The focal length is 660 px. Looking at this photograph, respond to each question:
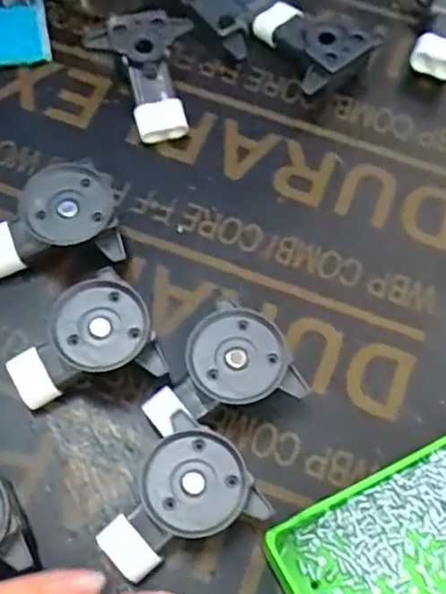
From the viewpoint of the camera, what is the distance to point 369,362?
314 millimetres

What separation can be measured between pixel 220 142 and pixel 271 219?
53 millimetres

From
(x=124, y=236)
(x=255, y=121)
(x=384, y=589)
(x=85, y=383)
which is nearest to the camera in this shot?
(x=384, y=589)

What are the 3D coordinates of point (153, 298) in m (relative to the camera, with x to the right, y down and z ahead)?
(-0.034, 0.001, 0.323)

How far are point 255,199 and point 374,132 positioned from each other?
0.266 ft

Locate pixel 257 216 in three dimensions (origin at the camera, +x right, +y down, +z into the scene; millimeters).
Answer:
(18, -40, 350)

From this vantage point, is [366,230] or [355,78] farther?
[355,78]

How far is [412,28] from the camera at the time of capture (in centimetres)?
40.8

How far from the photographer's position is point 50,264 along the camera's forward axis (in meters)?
0.323

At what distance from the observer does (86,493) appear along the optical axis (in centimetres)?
27.9

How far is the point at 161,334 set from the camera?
0.316 m

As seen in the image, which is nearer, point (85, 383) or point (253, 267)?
point (85, 383)

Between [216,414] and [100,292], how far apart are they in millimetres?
76

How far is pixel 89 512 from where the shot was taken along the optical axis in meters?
0.275

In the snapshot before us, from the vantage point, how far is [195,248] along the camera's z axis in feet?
1.119

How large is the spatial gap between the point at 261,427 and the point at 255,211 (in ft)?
0.383

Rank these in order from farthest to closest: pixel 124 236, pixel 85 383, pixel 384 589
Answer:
pixel 124 236, pixel 85 383, pixel 384 589

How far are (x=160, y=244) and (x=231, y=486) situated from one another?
0.440 feet

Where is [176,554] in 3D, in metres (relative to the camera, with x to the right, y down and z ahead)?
(-0.020, 0.112, 0.274)

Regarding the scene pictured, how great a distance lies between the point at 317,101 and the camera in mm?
381

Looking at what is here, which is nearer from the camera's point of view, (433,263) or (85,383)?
(85,383)

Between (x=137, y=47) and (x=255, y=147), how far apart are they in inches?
3.19

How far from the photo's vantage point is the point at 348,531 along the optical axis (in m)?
0.262
